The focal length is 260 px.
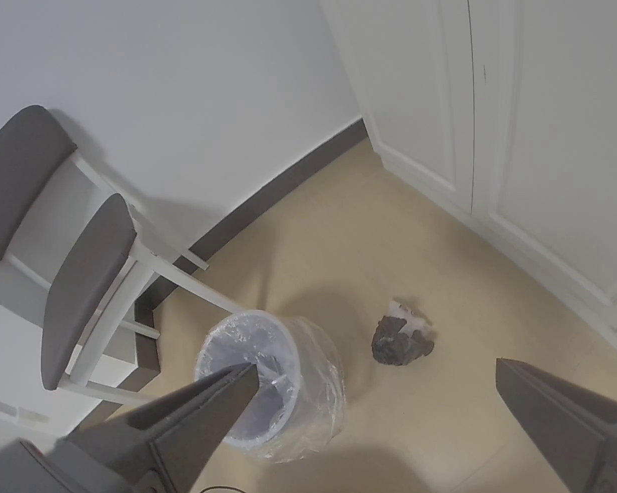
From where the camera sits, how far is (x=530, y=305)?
16.95 inches

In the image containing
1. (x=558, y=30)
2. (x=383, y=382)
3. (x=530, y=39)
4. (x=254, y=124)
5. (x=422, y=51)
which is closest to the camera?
(x=558, y=30)

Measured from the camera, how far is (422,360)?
49.8cm

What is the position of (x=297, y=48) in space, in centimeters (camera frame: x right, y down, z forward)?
(-6.3, -59.9, 67.9)

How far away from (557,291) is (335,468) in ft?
2.050

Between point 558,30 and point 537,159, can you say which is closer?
point 558,30

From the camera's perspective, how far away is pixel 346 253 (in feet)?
2.423

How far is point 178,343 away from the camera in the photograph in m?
0.865

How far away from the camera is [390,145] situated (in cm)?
66.8

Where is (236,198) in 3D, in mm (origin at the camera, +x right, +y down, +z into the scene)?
(-260, -168, 935)

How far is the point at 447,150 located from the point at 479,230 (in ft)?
0.780

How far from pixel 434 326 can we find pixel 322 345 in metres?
0.267

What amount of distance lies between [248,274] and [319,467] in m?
0.593

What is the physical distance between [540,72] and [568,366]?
1.814 ft

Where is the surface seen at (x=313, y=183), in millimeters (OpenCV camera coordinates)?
(15, -239, 976)

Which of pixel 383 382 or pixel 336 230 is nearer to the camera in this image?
pixel 383 382

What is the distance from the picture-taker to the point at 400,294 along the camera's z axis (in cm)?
60.1

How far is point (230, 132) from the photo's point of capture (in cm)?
77.6

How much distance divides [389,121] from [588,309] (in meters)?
0.628

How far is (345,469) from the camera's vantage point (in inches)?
17.80

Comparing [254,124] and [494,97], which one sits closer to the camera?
[494,97]

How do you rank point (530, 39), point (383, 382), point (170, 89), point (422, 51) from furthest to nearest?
point (170, 89), point (383, 382), point (422, 51), point (530, 39)

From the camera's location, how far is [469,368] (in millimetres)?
441
